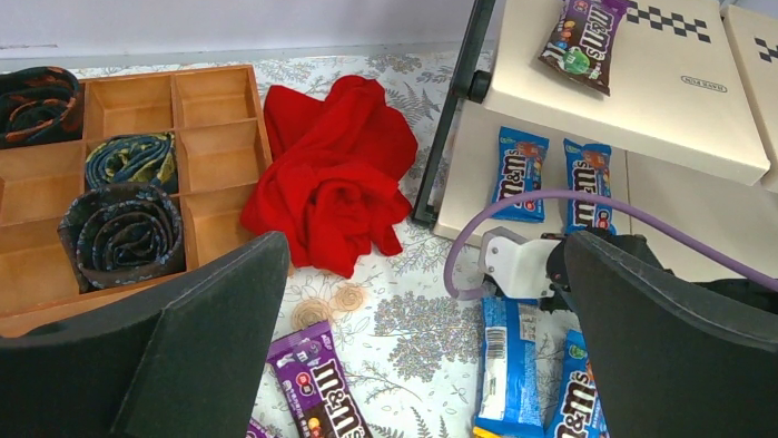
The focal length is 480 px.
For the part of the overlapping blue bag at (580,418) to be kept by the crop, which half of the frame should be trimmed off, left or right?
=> left
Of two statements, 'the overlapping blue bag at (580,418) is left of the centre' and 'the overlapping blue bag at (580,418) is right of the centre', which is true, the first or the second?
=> the second
